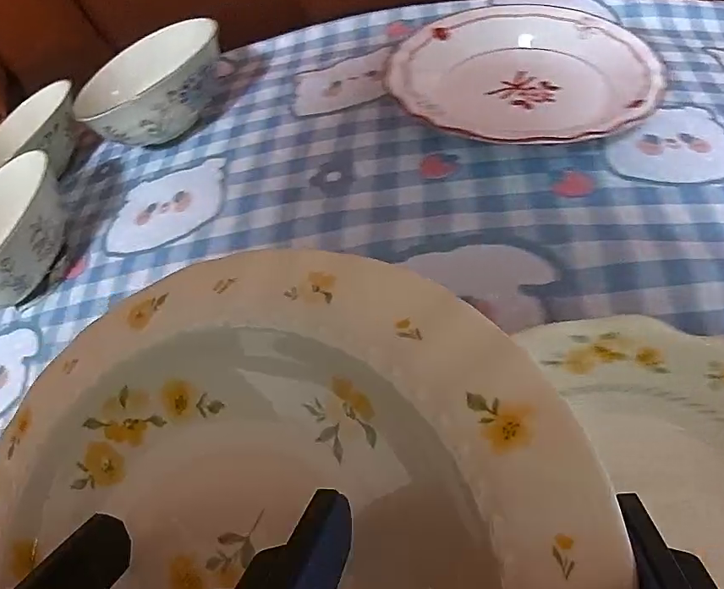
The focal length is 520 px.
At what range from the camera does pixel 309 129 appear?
13.75 inches

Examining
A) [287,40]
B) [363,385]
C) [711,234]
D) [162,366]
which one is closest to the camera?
[363,385]

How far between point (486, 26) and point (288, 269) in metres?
0.297

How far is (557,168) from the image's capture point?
27.6 centimetres

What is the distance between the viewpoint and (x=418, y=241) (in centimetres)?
26.7

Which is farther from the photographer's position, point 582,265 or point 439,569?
point 582,265

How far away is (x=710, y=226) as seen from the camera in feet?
0.756

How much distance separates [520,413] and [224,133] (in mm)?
347

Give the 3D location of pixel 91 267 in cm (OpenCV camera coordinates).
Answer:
(-19.3, -2.5, 33.5)

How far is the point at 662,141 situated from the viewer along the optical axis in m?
0.272

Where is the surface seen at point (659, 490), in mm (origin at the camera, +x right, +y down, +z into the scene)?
(106, 69, 155)

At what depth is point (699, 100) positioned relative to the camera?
289mm

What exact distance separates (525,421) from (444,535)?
2.9cm

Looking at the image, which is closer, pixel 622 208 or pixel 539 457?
pixel 539 457

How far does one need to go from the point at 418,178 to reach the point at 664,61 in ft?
0.736

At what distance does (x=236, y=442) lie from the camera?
0.138 m

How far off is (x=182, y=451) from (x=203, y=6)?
1.414 feet

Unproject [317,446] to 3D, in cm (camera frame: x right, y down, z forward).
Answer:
(-1.2, 3.8, 12.7)

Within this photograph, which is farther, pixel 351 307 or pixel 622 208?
pixel 622 208

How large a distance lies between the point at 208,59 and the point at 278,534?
1.091 ft

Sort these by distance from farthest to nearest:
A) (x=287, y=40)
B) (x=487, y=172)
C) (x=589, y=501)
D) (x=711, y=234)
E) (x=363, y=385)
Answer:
1. (x=287, y=40)
2. (x=487, y=172)
3. (x=711, y=234)
4. (x=363, y=385)
5. (x=589, y=501)

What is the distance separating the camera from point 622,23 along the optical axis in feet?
1.181

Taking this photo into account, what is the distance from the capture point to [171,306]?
14.4cm
